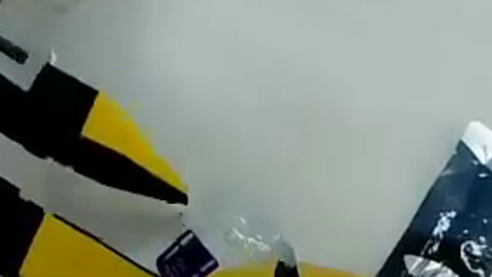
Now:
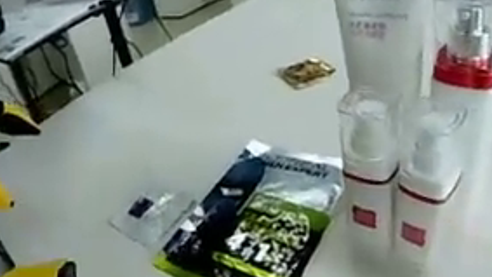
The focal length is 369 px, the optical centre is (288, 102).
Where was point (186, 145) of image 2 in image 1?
[313, 94]
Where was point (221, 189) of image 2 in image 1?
[412, 262]
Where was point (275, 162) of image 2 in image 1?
out of view
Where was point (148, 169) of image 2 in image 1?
[223, 144]
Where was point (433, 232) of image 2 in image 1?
out of view
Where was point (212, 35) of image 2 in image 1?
out of view
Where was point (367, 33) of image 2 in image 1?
out of view
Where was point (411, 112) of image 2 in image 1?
out of view
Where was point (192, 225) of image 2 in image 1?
out of view
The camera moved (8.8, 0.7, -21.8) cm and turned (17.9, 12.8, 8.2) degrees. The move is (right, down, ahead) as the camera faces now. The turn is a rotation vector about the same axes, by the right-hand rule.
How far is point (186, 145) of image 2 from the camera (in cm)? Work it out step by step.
Match in image 1: (313, 94)
Lens distortion: small
With the camera's turn undone = (313, 94) rotated by (-17.9, -12.8, -8.2) degrees = (236, 215)
Disparity in y = 215 - 145 = 70 px
Pixels from centre = 215 - 102 = 113 px
Depth = (focal length × move down - pixels from centre × move ahead) / disparity = (369 × 0.7 - 113 × (-21.8)) / 70 = (258.3 - (-2463.4)) / 70 = 2721.7 / 70 = 38.9 cm
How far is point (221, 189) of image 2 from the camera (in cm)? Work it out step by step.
Match in image 1: (412, 262)
Lens distortion: too large to triangulate
Depth by eye ≈ 31.9 cm
